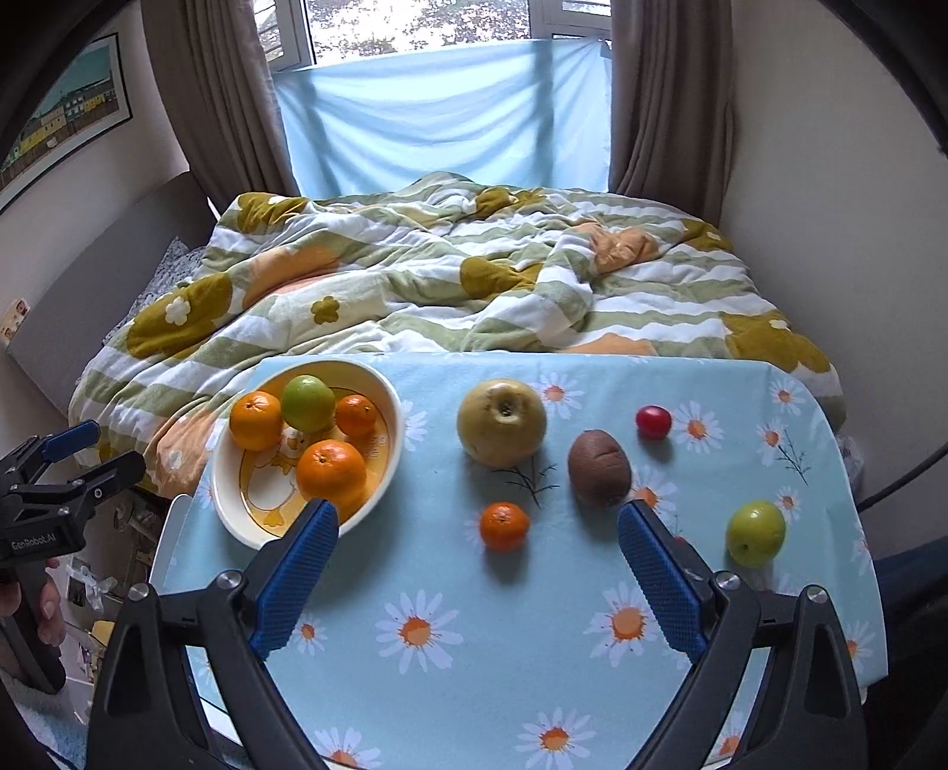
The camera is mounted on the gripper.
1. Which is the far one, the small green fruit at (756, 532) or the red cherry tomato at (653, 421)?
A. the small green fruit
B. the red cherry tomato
B. the red cherry tomato
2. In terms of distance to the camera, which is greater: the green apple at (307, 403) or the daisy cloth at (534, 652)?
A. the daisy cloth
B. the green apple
B. the green apple
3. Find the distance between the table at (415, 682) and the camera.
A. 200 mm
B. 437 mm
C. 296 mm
A. 200 mm
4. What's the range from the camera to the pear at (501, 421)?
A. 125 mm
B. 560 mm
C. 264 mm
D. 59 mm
C. 264 mm
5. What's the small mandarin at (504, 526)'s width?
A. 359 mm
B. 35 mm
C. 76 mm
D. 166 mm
B. 35 mm
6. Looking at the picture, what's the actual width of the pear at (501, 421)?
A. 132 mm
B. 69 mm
B. 69 mm
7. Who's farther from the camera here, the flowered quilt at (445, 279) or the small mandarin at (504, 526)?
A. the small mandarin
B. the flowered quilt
B. the flowered quilt
